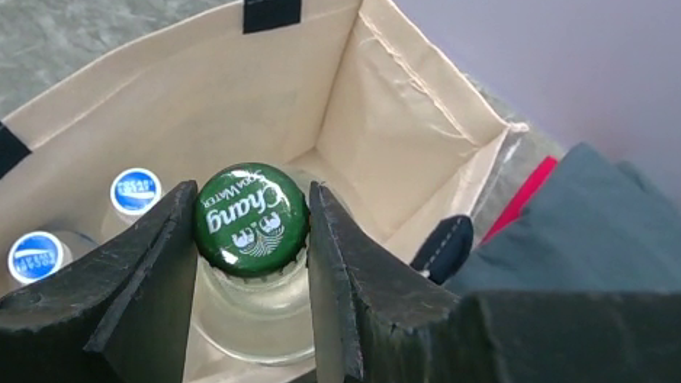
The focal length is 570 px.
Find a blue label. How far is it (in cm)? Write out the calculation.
Pixel: (137, 187)
Opposite edges: (113, 190), (157, 190)
Apparent span = 157 − 113 = 44 px
Real span ≈ 2.5 cm
Depth = focal length × real span ÷ apparent span = 570 × 2.5 ÷ 44 = 32.4 cm
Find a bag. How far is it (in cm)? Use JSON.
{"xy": [314, 79], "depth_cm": 44.2}
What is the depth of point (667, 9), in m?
0.46
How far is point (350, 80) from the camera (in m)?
0.43
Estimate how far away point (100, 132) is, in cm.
34.3
